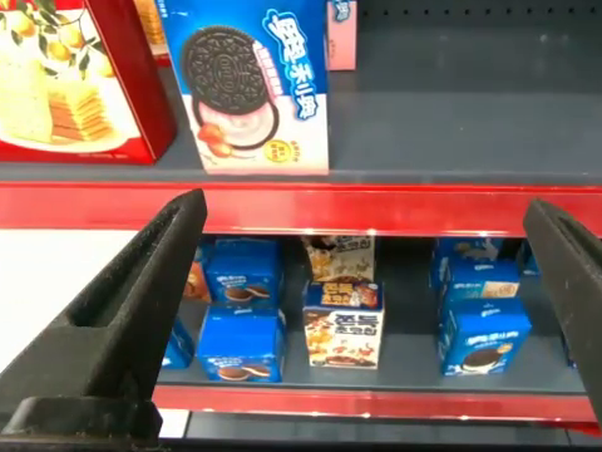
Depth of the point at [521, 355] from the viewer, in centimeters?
Depth: 59.9cm.
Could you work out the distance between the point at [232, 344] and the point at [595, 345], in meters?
~0.518m
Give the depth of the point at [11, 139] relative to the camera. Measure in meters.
Close to 0.228m.
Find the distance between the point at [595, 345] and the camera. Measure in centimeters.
8.3cm or so.
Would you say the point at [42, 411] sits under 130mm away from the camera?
yes
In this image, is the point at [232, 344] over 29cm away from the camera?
yes
